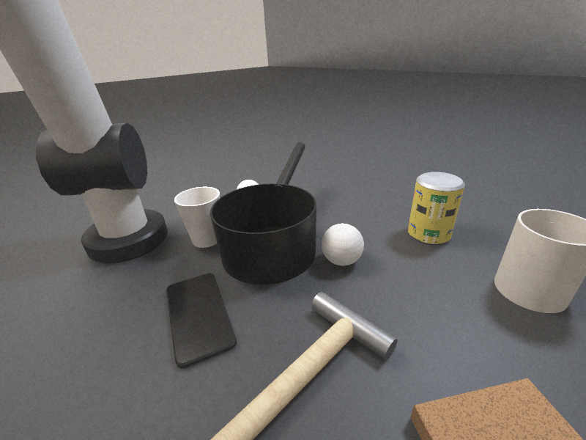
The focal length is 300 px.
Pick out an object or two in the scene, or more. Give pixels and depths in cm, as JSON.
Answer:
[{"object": "ball", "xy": [342, 244], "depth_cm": 45.2}, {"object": "hammer", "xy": [308, 367], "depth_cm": 31.6}, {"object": "mug", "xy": [543, 260], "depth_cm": 36.2}, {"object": "cup", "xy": [198, 214], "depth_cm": 51.0}]

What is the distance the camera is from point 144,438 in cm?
28.7

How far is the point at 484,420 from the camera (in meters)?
0.265

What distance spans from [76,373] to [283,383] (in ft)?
0.806

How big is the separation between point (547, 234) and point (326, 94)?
74.52 inches

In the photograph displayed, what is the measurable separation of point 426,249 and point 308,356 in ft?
0.997

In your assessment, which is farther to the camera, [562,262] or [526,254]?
[526,254]

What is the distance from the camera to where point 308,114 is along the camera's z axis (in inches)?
60.07

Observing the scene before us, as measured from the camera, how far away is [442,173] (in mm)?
523

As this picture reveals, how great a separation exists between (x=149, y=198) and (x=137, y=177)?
261 millimetres

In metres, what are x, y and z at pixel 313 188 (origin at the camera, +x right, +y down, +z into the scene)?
(0.051, -0.080, 0.759)

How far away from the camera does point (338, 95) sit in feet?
6.577

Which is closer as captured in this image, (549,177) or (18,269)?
(18,269)

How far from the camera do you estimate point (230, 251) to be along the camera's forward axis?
446mm

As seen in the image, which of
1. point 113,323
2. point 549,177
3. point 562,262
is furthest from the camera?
point 549,177

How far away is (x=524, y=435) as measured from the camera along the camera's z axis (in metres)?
0.254

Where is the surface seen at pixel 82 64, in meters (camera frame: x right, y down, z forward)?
(-0.288, -0.213, 0.412)

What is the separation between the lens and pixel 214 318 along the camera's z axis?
1.308 feet
